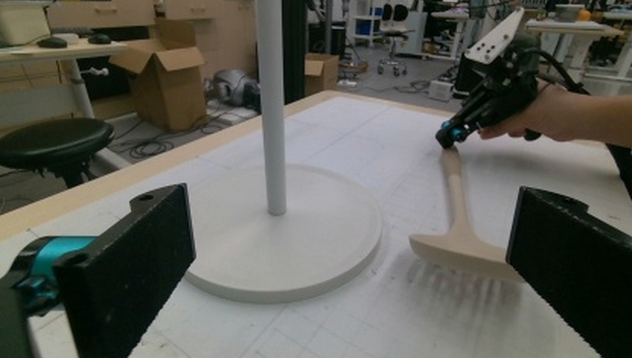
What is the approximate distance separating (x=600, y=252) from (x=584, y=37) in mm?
3207

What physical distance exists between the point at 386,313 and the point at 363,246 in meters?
0.063

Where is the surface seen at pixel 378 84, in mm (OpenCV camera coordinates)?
(636, -961, 3364)

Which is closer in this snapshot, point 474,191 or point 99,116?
point 474,191

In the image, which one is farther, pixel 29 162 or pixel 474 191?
pixel 29 162

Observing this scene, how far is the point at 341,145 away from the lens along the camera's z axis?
0.510 m

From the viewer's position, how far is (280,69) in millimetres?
262

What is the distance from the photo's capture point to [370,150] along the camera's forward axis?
49.8 cm

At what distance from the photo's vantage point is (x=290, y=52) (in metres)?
1.377

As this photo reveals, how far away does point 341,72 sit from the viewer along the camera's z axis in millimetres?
3680

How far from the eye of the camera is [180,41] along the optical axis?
2179 millimetres

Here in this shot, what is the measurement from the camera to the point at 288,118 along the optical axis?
61.7 centimetres

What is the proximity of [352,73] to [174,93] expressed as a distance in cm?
215.0

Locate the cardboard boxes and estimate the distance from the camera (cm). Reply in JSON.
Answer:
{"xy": [175, 81], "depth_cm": 203.5}

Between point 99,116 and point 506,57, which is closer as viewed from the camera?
point 506,57

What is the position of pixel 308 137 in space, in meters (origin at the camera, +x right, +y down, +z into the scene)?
(-0.012, -0.066, 0.536)

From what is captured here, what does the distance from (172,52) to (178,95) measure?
266mm

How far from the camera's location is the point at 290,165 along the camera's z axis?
1.387 ft
